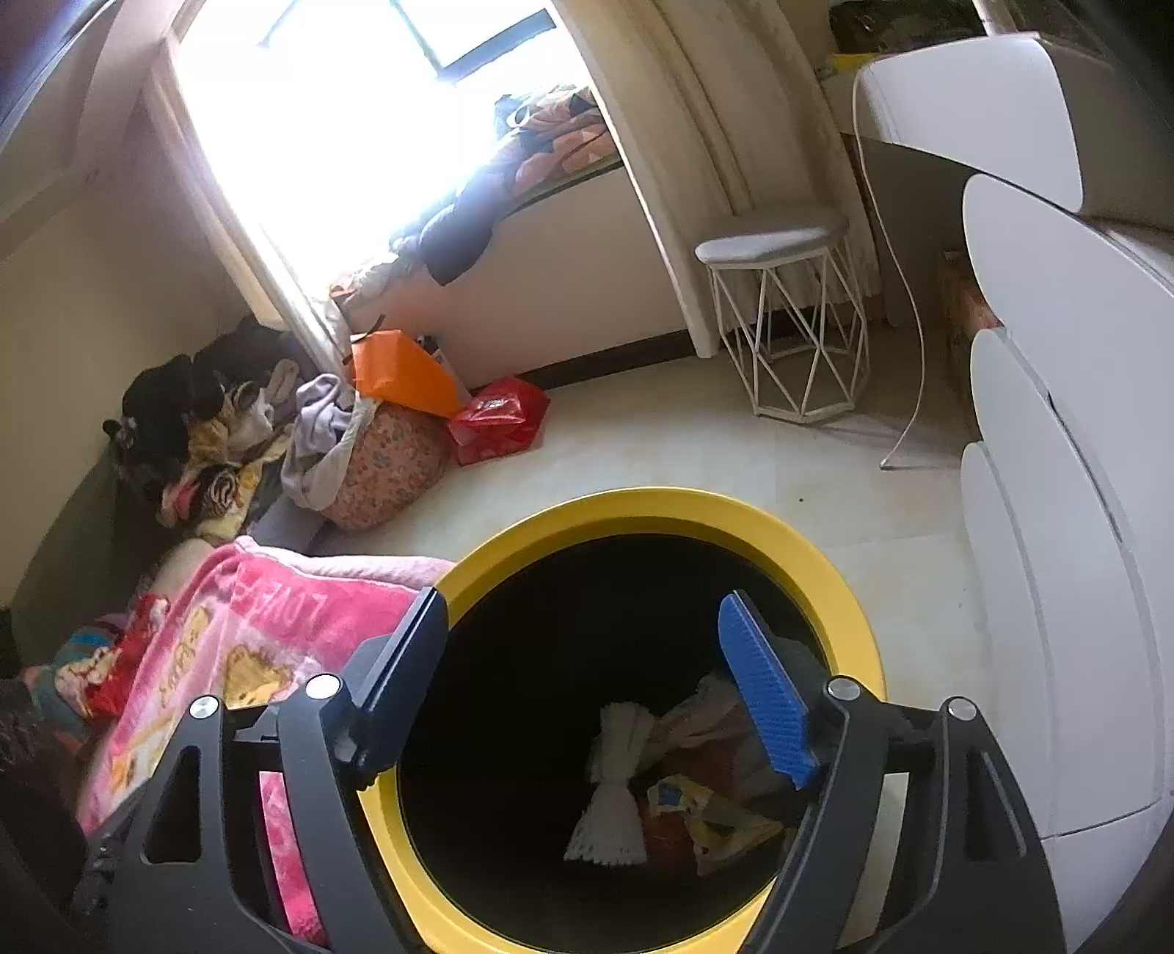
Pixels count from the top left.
**Question:** I'm curious how wide the red bag at (x=500, y=419) is. A rough figure will do. Say it as you would aloud.
**Answer:** thirty-five centimetres

**Question:** Tell me the distance between the orange bag at (x=400, y=375) and the yellow snack wrapper at (x=705, y=808). A rough figure will do. Say it as you would aloud.
**Answer:** one hundred forty-seven centimetres

**Question:** Need depth of the orange bag at (x=400, y=375) from the camera. A rough figure will do. Say it as you would aloud.
**Answer:** one hundred forty centimetres

